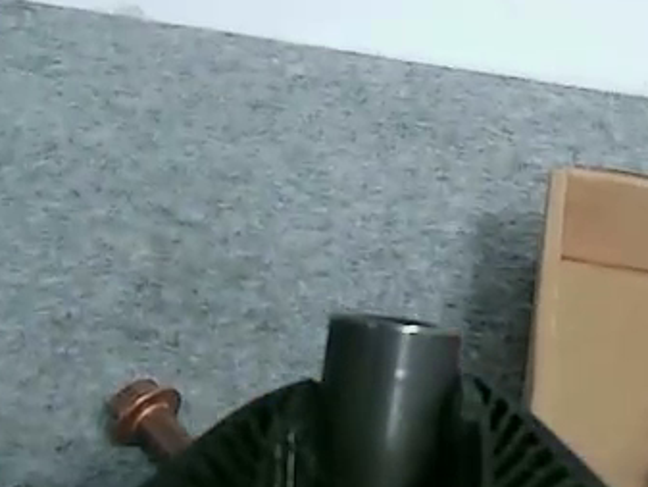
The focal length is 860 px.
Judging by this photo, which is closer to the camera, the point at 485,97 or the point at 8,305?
the point at 8,305

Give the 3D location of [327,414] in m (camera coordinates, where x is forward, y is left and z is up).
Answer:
(0.126, -0.001, -0.025)

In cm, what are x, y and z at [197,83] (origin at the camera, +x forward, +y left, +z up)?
(41.9, 5.9, 7.5)

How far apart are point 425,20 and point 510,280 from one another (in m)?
0.18

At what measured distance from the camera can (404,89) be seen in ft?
1.40

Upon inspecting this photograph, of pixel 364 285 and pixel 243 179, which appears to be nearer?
pixel 364 285

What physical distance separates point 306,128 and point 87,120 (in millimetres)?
93

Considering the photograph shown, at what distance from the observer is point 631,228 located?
0.31 meters

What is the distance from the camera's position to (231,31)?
465 millimetres

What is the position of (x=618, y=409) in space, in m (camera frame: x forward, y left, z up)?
(0.268, -0.093, -0.053)

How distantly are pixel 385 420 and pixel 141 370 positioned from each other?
6.54 inches

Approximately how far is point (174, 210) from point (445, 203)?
10.8 cm

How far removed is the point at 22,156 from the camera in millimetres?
363

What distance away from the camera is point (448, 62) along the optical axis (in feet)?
1.48

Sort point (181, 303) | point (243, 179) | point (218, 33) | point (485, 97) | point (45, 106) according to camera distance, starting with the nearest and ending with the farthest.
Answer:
point (181, 303), point (243, 179), point (45, 106), point (485, 97), point (218, 33)

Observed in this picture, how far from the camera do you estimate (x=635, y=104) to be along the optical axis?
428mm

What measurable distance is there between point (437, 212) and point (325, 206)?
0.04 m

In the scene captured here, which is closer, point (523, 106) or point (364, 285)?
point (364, 285)

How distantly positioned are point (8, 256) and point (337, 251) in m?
0.11

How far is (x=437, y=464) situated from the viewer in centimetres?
12.5

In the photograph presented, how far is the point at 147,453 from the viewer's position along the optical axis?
0.25 metres

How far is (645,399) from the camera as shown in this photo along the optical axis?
272 millimetres

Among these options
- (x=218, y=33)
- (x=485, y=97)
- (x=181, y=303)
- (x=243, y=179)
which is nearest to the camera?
(x=181, y=303)
